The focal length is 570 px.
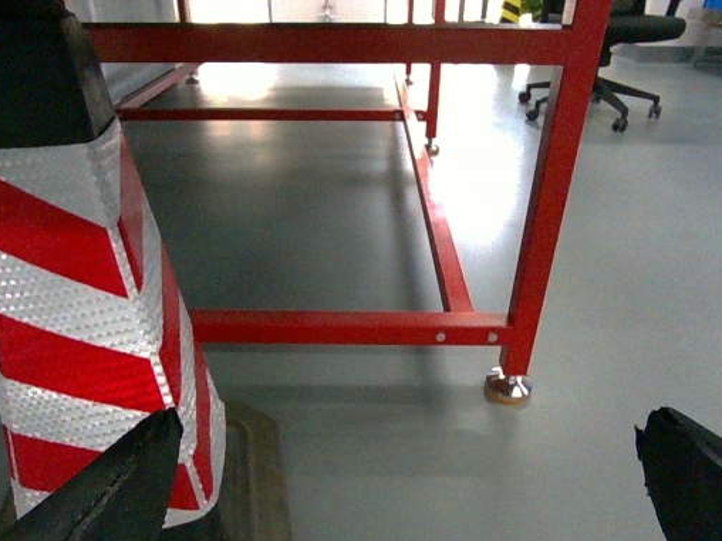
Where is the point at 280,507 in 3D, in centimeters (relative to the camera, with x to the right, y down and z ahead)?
(-10.3, 30.5, 71.7)

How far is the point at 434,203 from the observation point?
4.260 feet

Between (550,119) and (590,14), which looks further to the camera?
(550,119)

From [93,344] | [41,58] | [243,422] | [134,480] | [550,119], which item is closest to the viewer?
[134,480]

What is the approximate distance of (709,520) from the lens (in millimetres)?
83

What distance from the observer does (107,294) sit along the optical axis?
497 millimetres

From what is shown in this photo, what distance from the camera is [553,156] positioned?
2.400ft

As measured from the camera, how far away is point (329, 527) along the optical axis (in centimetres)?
72.5

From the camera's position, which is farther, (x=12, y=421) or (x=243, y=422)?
(x=243, y=422)

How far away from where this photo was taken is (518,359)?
91.2cm

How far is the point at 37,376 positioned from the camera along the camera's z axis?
1.675 feet

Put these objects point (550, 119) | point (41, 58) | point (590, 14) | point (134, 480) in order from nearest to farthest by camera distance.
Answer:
point (134, 480) → point (41, 58) → point (590, 14) → point (550, 119)

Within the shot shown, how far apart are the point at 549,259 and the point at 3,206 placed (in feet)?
2.178

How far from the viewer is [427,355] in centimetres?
104.9

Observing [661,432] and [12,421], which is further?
[12,421]

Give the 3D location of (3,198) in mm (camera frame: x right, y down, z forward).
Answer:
(-285, -58, 453)

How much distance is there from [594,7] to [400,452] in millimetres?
623

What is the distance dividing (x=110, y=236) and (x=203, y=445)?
274 millimetres

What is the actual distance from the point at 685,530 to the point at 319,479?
0.759 metres

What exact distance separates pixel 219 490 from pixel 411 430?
0.310 m

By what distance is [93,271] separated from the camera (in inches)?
19.20

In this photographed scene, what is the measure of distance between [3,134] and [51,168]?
0.040 metres

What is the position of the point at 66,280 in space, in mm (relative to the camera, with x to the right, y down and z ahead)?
(-253, 9, 485)
